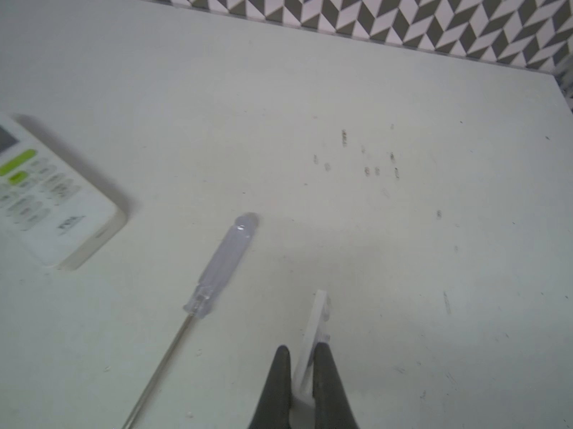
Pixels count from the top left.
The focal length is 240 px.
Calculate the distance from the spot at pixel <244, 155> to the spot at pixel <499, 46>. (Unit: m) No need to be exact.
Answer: roughly 0.41 m
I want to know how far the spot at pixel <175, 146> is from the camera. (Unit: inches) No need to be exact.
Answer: The spot at pixel <175, 146> sits about 9 in away.
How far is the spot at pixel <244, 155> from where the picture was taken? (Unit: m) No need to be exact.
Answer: Depth: 0.23 m.
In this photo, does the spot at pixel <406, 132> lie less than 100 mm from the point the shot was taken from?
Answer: No
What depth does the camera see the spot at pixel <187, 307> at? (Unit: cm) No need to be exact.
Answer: Maybe 17 cm.
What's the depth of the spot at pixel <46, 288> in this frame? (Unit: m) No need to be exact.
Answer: I'd estimate 0.17 m.
